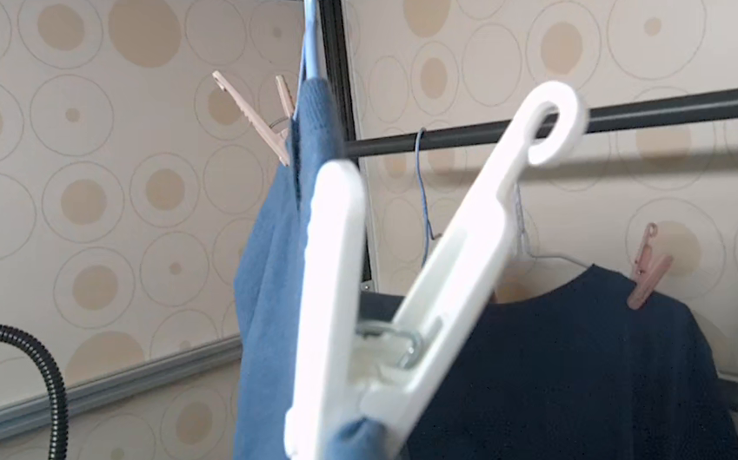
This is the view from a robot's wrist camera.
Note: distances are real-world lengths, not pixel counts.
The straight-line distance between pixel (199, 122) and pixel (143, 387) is 37 centimeters.
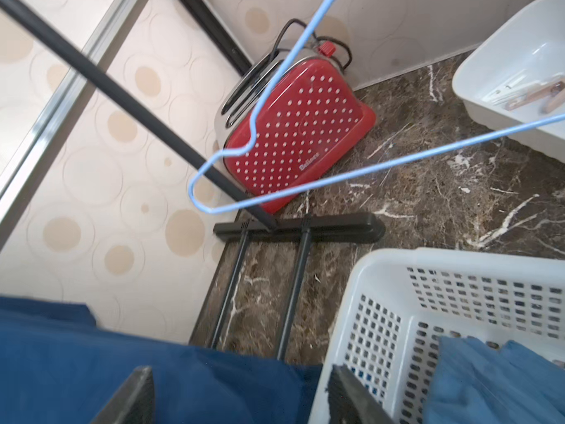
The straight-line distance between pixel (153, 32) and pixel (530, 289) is 71 centimeters.
